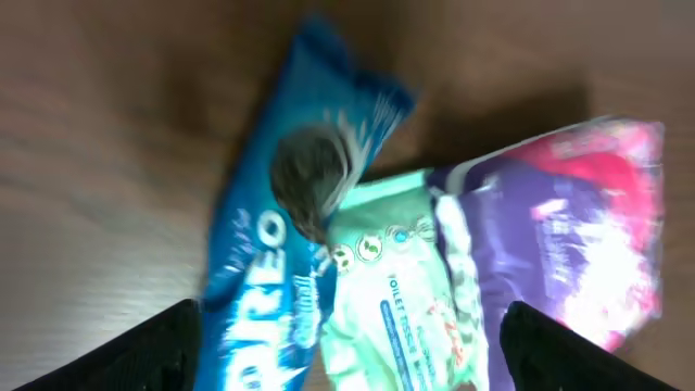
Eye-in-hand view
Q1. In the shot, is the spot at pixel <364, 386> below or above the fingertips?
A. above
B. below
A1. B.

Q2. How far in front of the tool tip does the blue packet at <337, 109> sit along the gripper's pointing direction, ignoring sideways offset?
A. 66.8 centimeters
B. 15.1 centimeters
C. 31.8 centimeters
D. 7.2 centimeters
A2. D.

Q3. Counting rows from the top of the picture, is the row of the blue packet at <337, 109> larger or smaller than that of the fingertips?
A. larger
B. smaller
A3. B.

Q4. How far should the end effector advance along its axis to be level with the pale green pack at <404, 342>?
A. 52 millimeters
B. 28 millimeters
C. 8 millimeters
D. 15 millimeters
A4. A.

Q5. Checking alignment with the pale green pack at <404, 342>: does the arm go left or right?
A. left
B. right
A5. B.

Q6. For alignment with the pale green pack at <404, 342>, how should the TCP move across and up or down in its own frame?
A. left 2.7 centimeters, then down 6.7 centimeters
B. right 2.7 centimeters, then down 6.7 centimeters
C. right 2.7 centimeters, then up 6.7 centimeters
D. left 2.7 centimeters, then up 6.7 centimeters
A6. B.

